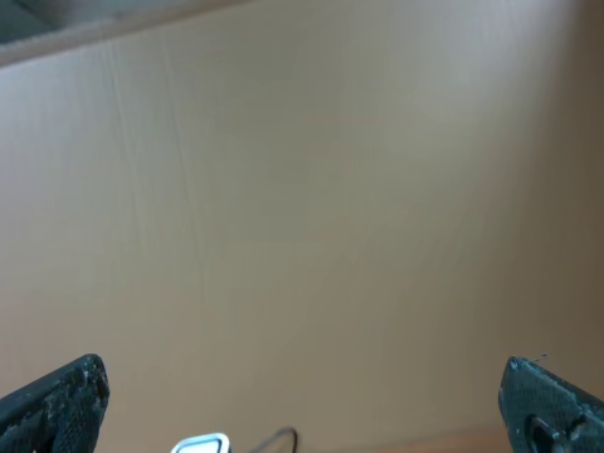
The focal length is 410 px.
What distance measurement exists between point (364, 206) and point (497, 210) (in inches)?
7.91

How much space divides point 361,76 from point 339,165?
14.6cm

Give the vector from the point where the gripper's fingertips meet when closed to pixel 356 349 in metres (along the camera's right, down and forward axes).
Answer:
(0.085, 0.156, 0.540)

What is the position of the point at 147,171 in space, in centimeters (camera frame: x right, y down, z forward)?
(-25.7, -9.2, 68.2)

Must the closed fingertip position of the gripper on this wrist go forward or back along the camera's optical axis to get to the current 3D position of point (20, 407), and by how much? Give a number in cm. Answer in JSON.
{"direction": "back", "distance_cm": 2.7}

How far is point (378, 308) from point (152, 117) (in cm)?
48.5

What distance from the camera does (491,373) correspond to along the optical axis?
610 millimetres

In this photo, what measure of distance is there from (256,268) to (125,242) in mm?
227

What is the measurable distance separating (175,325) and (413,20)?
0.620 metres

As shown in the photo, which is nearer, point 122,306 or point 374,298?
point 374,298

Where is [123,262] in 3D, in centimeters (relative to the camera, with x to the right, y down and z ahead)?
(-29.6, 6.0, 68.0)

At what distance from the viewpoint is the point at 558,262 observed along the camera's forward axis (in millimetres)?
602

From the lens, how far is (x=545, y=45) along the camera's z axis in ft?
2.013

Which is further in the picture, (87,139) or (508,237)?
(87,139)

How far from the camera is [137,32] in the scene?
2.286ft

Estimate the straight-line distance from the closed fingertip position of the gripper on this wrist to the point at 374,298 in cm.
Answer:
55.3

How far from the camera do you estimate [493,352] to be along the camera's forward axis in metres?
0.609

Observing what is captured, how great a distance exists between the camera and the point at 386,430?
630 mm

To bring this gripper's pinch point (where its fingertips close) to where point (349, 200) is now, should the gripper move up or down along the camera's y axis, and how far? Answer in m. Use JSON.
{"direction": "up", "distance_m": 0.075}

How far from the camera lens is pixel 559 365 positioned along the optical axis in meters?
0.597

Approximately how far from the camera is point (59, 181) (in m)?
0.700

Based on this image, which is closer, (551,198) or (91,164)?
(551,198)

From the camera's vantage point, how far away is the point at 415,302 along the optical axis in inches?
24.53

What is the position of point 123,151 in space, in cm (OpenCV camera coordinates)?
(-30.1, -12.7, 69.0)

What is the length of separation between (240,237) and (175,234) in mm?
110
